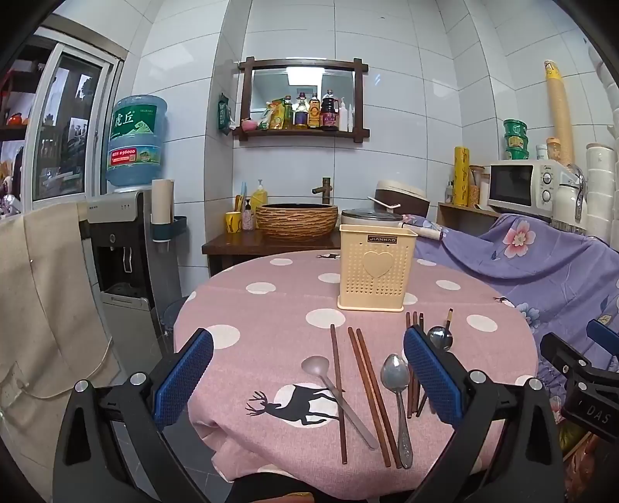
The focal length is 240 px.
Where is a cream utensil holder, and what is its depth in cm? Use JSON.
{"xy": [376, 267], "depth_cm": 41.7}
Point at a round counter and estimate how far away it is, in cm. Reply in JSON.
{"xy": [271, 310], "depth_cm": 44.4}
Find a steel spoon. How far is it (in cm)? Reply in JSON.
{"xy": [399, 399], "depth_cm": 23.1}
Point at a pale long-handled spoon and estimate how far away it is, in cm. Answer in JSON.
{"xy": [333, 391], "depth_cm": 25.0}
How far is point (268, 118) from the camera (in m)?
1.12
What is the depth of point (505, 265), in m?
0.66
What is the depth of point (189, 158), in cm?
87.9
